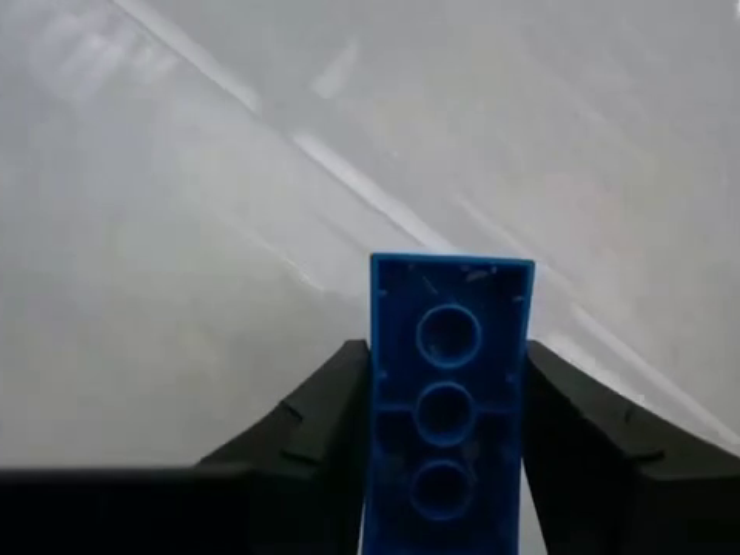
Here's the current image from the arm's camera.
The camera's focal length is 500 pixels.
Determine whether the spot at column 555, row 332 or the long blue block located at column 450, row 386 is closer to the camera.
the long blue block located at column 450, row 386
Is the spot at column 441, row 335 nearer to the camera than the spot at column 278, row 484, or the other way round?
the spot at column 278, row 484
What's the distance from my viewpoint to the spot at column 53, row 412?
roughly 24.9 cm
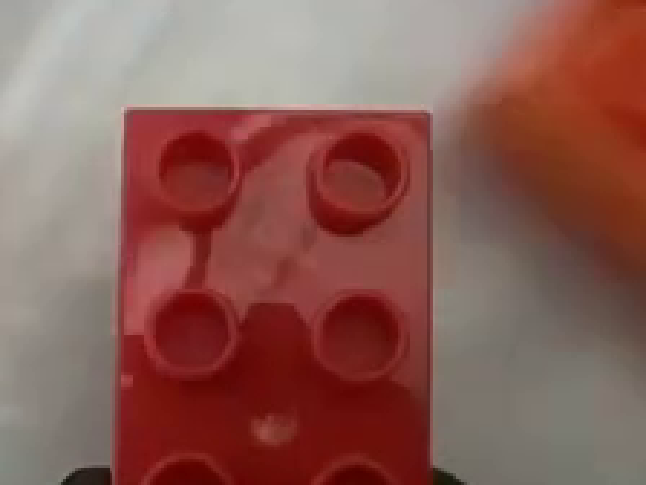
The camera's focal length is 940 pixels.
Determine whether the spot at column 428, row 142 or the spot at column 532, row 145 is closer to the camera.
the spot at column 428, row 142
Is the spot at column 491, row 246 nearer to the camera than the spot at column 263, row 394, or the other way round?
the spot at column 263, row 394
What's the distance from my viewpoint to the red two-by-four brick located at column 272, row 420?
roughly 9.0 cm
